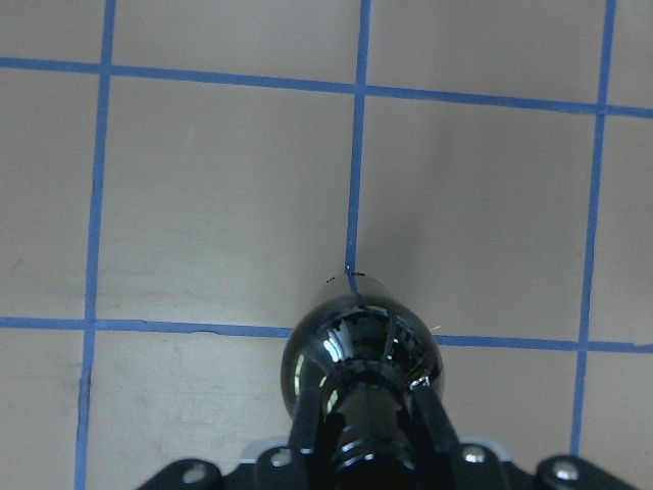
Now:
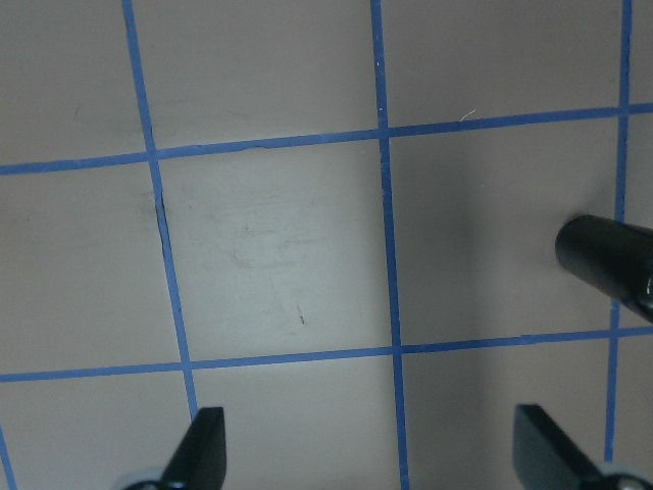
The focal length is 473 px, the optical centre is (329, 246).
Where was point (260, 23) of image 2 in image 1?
[234, 210]
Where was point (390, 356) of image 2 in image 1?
out of view
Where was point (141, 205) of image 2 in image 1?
[64, 377]
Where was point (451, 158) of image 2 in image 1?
hidden
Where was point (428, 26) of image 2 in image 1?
[401, 239]
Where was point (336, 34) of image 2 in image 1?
[309, 232]
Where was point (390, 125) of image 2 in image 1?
hidden
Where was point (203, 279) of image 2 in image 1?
[118, 470]
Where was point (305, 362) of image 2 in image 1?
out of view
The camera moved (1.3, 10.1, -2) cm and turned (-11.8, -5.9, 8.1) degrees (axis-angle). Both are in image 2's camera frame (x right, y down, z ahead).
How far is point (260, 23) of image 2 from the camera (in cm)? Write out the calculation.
In image 1: (234, 210)
Lens distortion: small
Without the rotation = (234, 210) rotated by (11.8, 5.9, -8.1) degrees = (270, 121)
Parallax in y = 121 − 23 = 98 px
Pixels from centre = 121 − 246 = -125 px
Depth = (focal length × move down − pixels from centre × move ahead) / parallax = (473 × 10.1 − (-125) × (-2)) / 98 = (4777.3 − 250) / 98 = 4527.3 / 98 = 46.2 cm
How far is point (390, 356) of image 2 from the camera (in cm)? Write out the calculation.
In image 1: out of view, so can't triangulate
Depth by eye ≈ 53.4 cm
